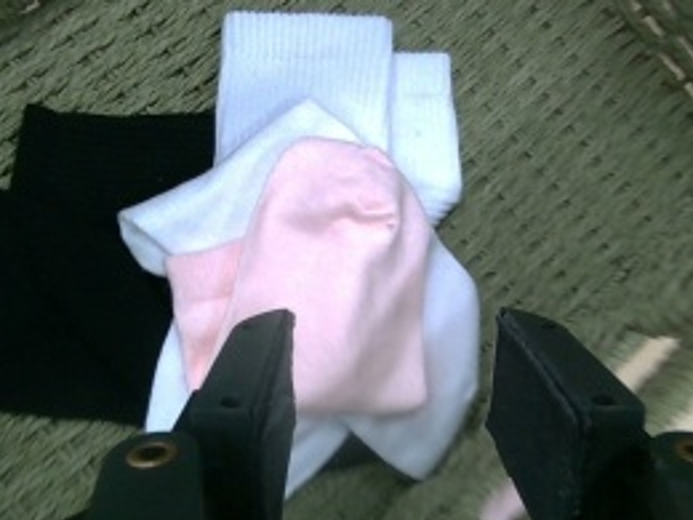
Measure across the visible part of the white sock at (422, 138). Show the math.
Physical size ≈ 2.9 cm
Edge pixels: (390, 138), (457, 138)
Size in pixels = 457 − 390 = 67 px
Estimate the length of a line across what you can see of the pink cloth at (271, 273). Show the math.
Physical size ≈ 9.0 cm
Edge pixels: (168, 270), (422, 279)
Size in pixels = √((422 − 168)² + (279 − 270)²) = 254 px
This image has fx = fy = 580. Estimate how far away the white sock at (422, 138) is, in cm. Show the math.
Depth = focal length × physical size / size in pixels = 580 × 2.9 / 67 = 25.1 cm
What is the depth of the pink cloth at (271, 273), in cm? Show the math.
Depth = focal length × physical size / size in pixels = 580 × 9.0 / 254 = 20.6 cm
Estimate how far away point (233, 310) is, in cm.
19.4
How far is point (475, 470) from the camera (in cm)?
18.4
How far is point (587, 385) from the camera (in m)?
0.078
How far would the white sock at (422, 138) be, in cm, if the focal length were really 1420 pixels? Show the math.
Depth = focal length × physical size / size in pixels = 1420 × 2.9 / 67 = 61.5 cm
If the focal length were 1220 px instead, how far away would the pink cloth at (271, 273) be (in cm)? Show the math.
Depth = focal length × physical size / size in pixels = 1220 × 9.0 / 254 = 43.2 cm
